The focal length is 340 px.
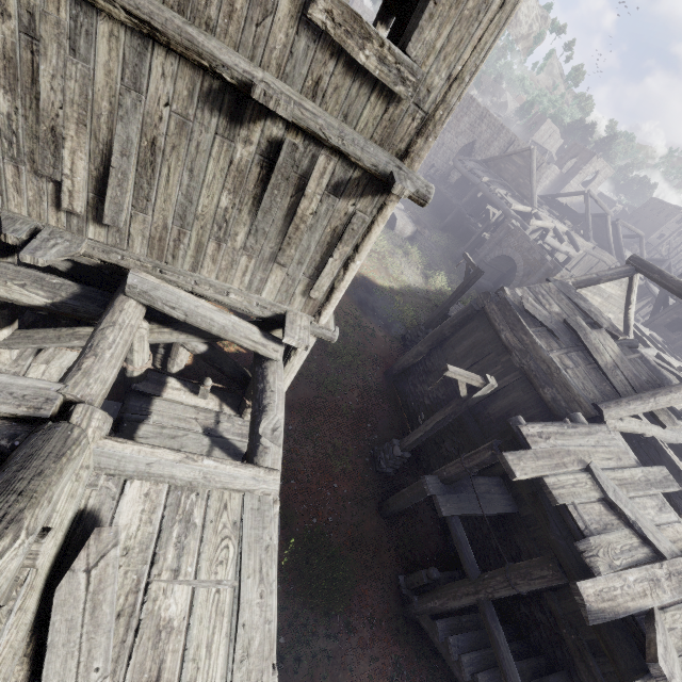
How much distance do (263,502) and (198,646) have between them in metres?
1.40

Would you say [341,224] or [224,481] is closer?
[224,481]

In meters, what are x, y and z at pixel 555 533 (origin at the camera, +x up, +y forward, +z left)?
(-3.41, 6.04, -3.81)

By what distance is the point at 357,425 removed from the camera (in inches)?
459

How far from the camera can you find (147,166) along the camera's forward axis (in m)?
4.11

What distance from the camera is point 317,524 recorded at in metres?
8.82

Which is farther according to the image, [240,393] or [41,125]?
[240,393]

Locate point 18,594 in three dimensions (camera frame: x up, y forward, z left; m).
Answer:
(-1.76, 2.38, 2.25)

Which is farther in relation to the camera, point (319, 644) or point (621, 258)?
point (621, 258)

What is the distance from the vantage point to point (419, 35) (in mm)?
3531

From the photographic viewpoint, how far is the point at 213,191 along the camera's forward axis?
439cm

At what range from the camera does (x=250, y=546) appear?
147 inches

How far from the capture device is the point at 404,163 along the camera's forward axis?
14.5ft

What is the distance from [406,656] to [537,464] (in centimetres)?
563

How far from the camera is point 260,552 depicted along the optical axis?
12.3 ft

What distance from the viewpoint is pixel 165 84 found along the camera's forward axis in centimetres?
361

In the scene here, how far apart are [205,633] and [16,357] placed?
5841 millimetres

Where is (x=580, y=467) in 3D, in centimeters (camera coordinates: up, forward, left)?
(-241, 651, -457)

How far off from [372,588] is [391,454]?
11.2 ft

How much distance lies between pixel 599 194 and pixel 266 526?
88.6m

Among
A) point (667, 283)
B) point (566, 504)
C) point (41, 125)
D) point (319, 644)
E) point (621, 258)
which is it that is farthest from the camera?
point (621, 258)

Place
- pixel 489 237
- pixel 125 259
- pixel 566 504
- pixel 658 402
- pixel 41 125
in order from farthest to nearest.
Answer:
1. pixel 489 237
2. pixel 658 402
3. pixel 566 504
4. pixel 125 259
5. pixel 41 125

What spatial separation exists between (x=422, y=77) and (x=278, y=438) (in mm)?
5031
